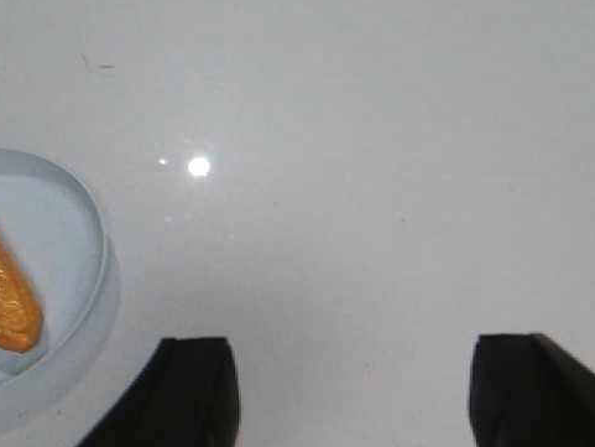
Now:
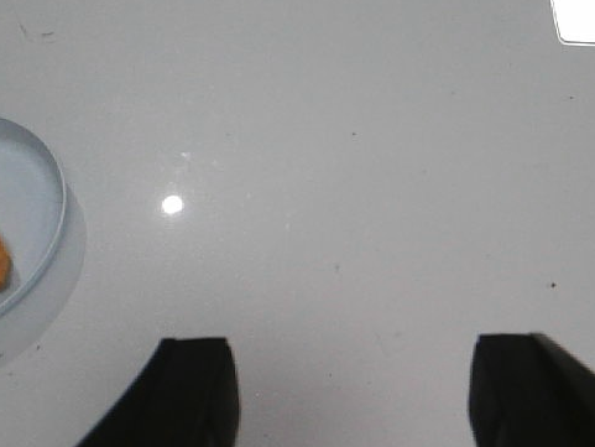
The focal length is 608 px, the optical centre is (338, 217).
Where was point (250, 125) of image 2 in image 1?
[300, 199]
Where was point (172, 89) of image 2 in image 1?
[226, 147]
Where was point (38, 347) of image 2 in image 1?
[60, 415]
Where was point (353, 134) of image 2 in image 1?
[403, 224]
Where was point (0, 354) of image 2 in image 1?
[22, 417]
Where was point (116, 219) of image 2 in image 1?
[153, 285]
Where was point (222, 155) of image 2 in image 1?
[267, 229]
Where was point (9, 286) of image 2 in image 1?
[38, 342]
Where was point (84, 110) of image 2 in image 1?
[135, 158]
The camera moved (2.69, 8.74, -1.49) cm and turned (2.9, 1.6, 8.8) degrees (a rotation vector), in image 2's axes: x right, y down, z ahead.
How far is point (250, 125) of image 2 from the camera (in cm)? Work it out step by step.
In image 1: (300, 199)
Lens distortion: small
Corrected for the turn = (300, 199) rotated by (-2.9, -1.6, -8.8) degrees = (283, 237)
Disparity in y = 237 - 125 = 112 px
Pixels from centre = 237 - 217 = 20 px
Depth = (focal length · move down - pixels from centre · move ahead) / disparity = (608 · 8.74 - 20 · (-1.49)) / 112 = (5313.92 - (-29.8)) / 112 = 5343.72 / 112 = 47.7 cm
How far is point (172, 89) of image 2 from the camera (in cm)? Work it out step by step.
In image 1: (226, 147)
Lens distortion: small
Corrected for the turn = (226, 147) rotated by (-2.9, -1.6, -8.8) degrees = (202, 197)
Disparity in y = 197 - 89 = 108 px
Pixels from centre = 197 - 217 = -20 px
Depth = (focal length · move down - pixels from centre · move ahead) / disparity = (608 · 8.74 - (-20) · (-1.49)) / 108 = (5313.92 - 29.8) / 108 = 5284.12 / 108 = 48.9 cm
